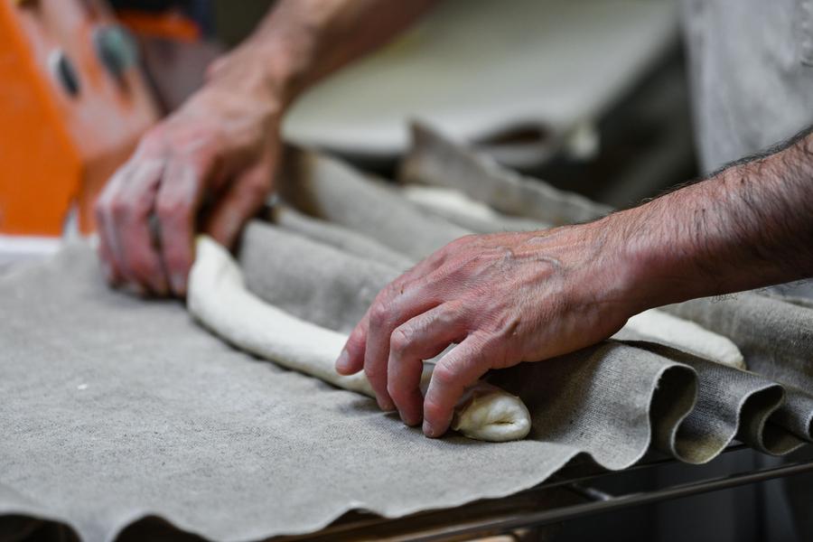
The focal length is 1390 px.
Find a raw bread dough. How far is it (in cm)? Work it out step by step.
Position in the image: (320, 344)
Edge pixels: (190, 285), (523, 436)
Span in the image = √((523 − 190)² + (436 − 285)²) = 366 px
Actual span ≈ 23.0 cm
Depth = focal length × actual span / span in the image = 1390 × 23.0 / 366 = 87.3 cm
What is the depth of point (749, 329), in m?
0.809
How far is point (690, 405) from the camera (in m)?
0.707
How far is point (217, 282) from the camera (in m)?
0.979
